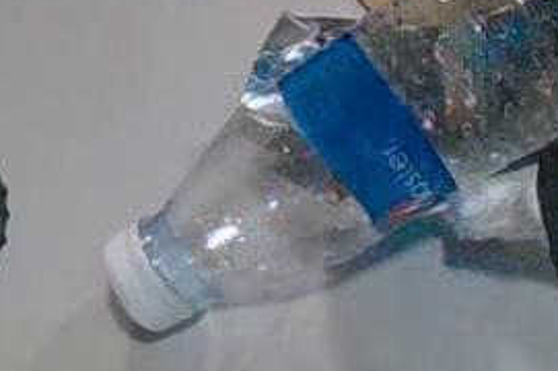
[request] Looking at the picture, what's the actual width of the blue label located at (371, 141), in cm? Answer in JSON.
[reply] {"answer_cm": 2.3}
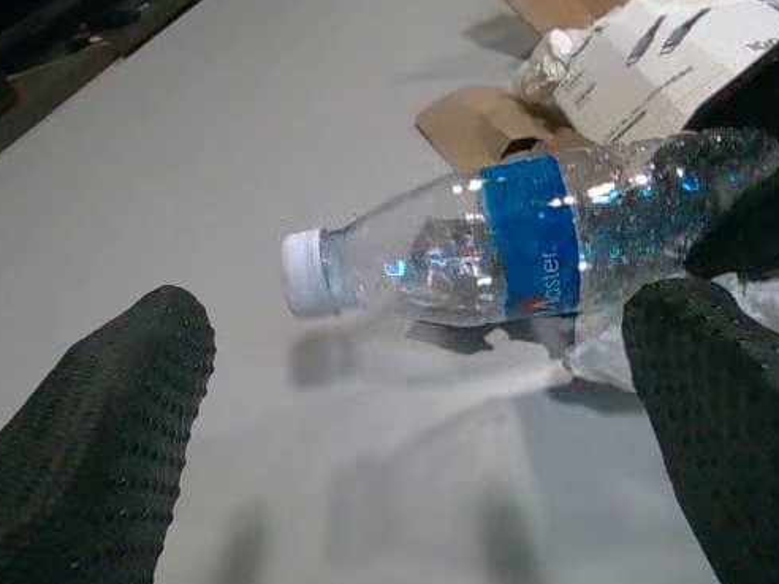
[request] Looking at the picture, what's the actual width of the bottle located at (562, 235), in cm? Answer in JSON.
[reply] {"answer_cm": 4.8}
